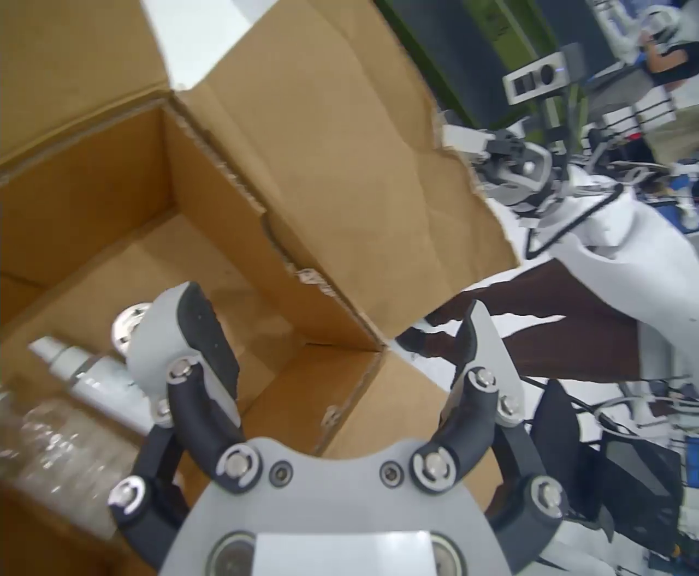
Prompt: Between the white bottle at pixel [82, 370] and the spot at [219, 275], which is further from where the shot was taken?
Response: The spot at [219, 275]

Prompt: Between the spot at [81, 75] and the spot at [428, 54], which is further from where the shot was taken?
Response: The spot at [428, 54]

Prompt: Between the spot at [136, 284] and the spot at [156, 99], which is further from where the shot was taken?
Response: The spot at [136, 284]

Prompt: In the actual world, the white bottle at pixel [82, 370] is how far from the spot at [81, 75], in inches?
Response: 8.7 in

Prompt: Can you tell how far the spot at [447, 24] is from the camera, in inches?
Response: 34.3 in

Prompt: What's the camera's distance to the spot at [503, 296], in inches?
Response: 34.7 in

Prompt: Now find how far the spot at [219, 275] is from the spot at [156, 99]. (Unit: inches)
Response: 7.1 in

